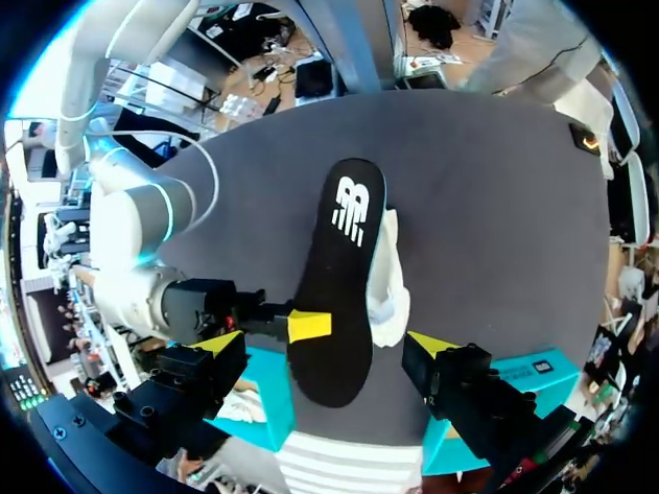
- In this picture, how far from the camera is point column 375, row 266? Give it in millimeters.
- Around 367mm.
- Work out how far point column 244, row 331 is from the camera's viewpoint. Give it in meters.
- Around 0.192m.
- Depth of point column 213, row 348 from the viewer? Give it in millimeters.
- Around 76mm.
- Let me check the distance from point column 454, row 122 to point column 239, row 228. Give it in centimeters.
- Around 59.1cm.
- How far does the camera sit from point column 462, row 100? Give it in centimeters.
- Around 36.2cm.
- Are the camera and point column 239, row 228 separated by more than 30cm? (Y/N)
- Y.
